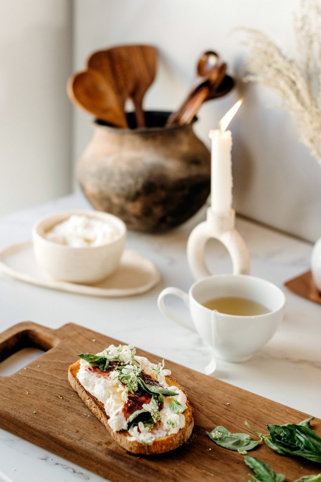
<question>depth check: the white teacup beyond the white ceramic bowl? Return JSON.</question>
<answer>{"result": false}</answer>
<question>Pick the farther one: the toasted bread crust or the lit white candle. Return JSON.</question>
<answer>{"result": "lit white candle"}</answer>
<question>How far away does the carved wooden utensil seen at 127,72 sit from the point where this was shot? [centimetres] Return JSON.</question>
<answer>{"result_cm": 132.0}</answer>
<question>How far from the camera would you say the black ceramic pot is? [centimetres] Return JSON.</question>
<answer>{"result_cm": 117.7}</answer>
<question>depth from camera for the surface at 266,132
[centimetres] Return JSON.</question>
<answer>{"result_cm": 125.3}</answer>
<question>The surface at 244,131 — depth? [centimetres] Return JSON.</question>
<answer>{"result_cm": 128.0}</answer>
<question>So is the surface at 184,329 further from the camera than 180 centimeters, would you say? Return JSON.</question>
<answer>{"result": false}</answer>
